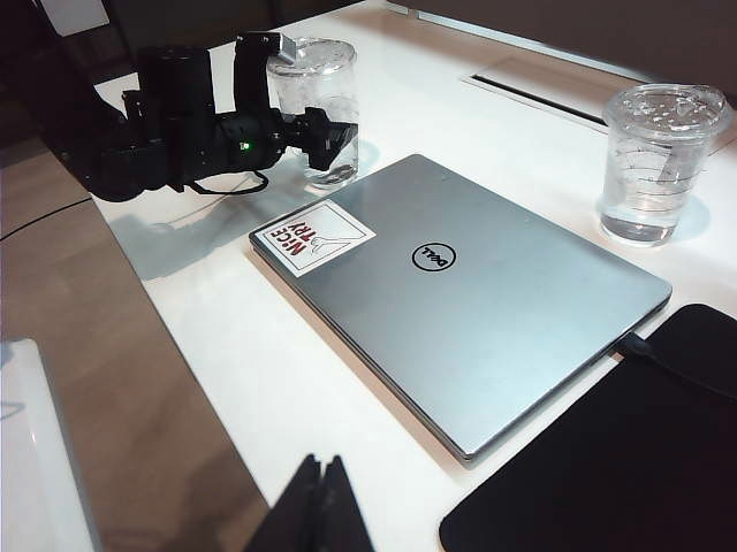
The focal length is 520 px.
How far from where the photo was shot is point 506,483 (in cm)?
32.9

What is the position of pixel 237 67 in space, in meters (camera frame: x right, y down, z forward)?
(-0.137, -0.207, 0.525)

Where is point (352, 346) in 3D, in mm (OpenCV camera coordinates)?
(-18, 58, 420)

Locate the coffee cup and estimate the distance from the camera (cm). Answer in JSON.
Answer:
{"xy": [326, 87], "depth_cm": 54.4}

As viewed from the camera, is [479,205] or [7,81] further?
[479,205]

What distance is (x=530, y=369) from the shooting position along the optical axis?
0.38m

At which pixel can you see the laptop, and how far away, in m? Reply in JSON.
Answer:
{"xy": [484, 312], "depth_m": 0.426}

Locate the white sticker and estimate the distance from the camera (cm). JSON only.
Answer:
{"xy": [313, 236], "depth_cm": 52.7}

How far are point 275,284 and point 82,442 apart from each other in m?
1.02

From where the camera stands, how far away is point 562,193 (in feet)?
1.87

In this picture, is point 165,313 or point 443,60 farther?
point 443,60

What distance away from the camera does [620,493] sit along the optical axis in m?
0.32

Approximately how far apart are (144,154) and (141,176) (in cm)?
1.9

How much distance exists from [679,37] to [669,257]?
0.37m

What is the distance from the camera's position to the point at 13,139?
247.8cm

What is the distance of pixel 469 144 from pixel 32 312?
1519mm

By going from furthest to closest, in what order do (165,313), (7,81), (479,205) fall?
(479,205)
(165,313)
(7,81)

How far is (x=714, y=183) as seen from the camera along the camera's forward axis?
21.78 inches

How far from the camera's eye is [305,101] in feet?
1.81

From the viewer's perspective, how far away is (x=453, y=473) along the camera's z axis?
345 mm
